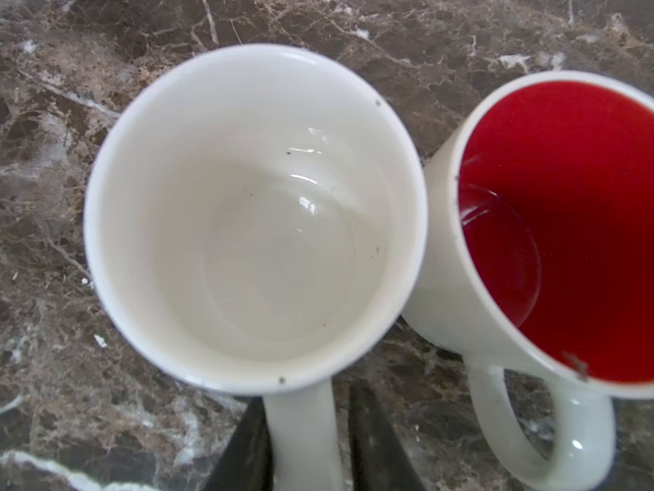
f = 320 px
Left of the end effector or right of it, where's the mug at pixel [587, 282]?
right
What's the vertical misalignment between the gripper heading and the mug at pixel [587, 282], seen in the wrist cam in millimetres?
up by 13 mm
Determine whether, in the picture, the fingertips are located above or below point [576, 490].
above
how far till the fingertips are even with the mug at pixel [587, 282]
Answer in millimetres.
35 mm
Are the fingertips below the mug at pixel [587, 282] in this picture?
yes
